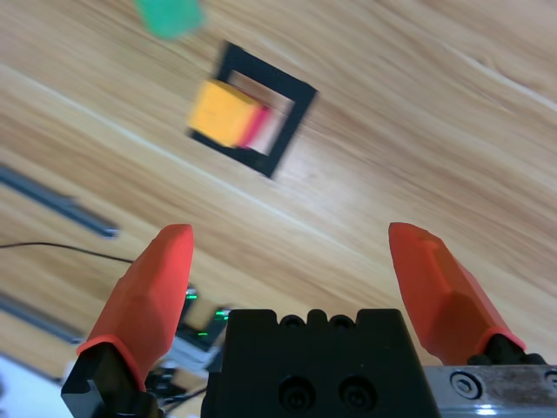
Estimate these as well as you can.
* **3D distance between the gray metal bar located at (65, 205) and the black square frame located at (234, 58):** 26.0 cm.
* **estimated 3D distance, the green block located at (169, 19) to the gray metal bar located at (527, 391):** 32.9 cm.
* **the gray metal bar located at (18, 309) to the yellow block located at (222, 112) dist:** 42.5 cm.
